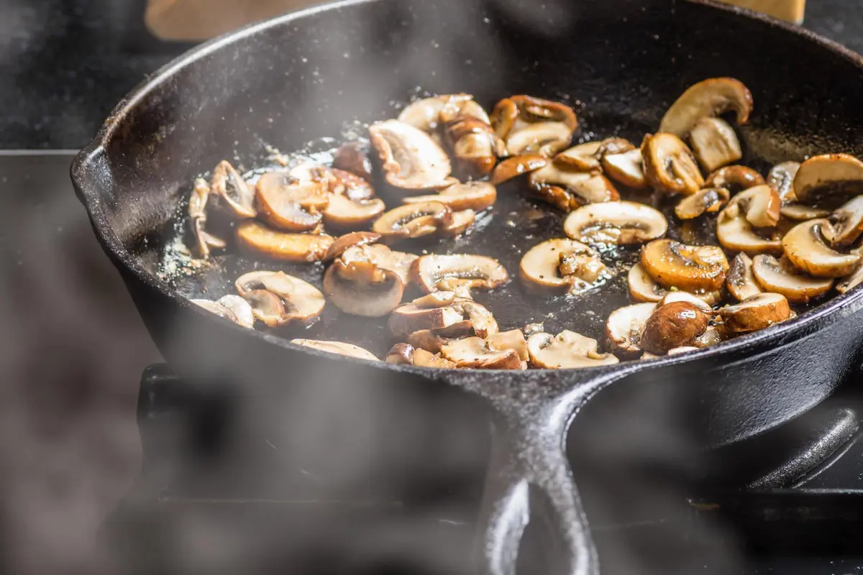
**Question:** i need the depth for the pale mushroom slice at 615,223
(in mm) A rough figure will do.
**Answer:** 448

**Question:** What size is the pale mushroom slice at 615,223 along its longest edge, in mm? A rough figure will do.
**Answer:** 35

